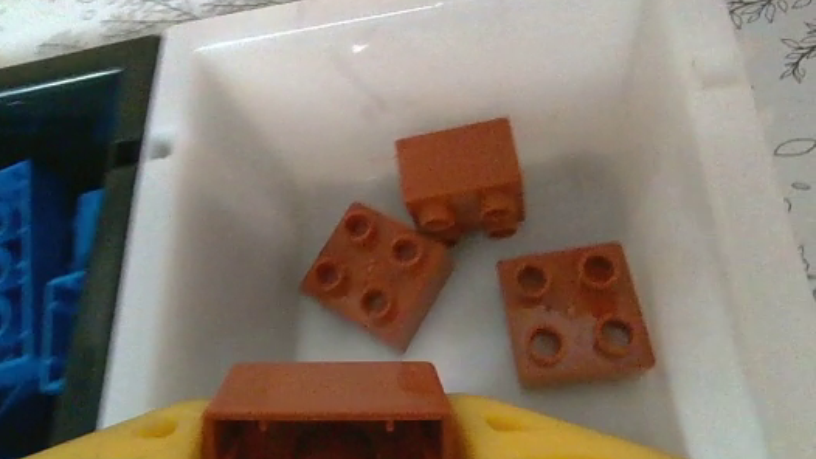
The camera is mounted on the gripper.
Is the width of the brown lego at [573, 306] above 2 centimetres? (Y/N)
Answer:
Y
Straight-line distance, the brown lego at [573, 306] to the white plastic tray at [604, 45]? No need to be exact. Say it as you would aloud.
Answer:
six centimetres
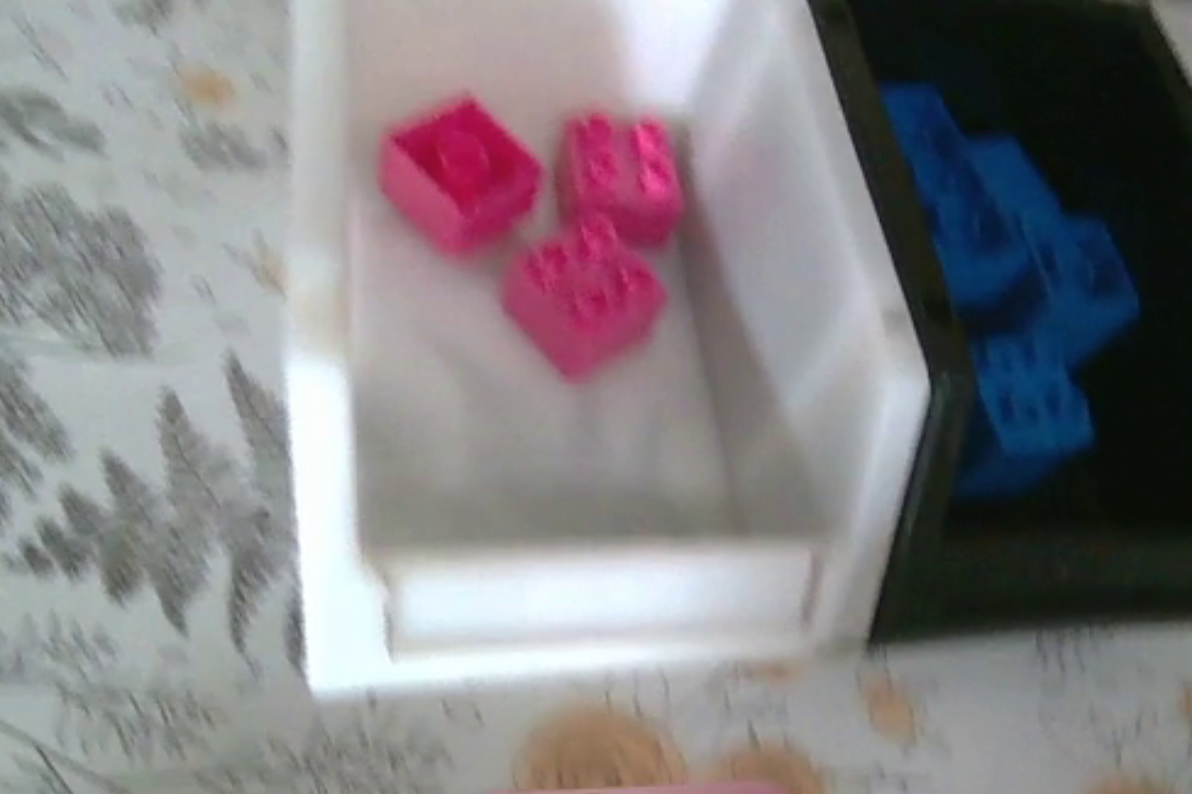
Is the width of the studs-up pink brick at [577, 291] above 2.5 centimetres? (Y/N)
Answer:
Y
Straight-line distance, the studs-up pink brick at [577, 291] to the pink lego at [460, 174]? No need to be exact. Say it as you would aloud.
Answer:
five centimetres
